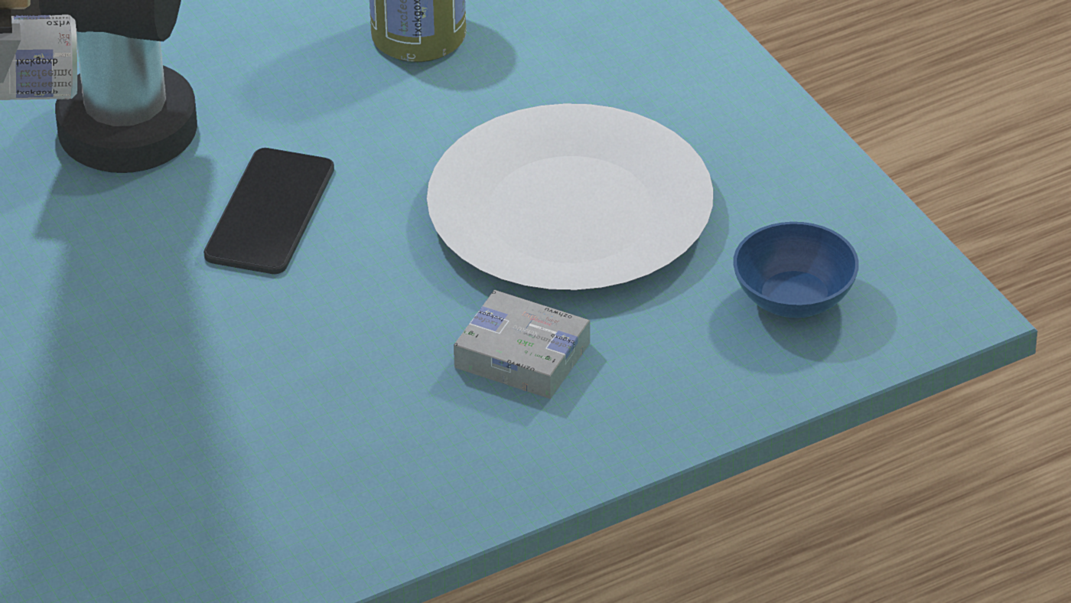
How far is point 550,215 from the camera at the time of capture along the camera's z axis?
11.347ft

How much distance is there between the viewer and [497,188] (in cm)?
348.6

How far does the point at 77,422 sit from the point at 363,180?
0.376 m

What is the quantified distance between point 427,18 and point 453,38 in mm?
42

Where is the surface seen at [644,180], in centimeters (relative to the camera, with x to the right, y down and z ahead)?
(9.5, -10.6, 349.0)

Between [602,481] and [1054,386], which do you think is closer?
[602,481]

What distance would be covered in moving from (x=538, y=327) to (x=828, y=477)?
38.11 inches

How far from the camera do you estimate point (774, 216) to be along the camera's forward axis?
346.0 cm

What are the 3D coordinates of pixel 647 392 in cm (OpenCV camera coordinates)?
(9.2, 7.5, 329.8)

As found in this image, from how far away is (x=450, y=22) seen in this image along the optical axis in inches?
141.83

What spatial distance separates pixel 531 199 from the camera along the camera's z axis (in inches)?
136.81

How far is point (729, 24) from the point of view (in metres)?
3.660

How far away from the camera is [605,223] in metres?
3.449

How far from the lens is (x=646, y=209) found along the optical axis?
11.361 feet

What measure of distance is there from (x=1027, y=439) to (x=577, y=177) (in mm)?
940

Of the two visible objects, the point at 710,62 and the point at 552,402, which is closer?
the point at 552,402
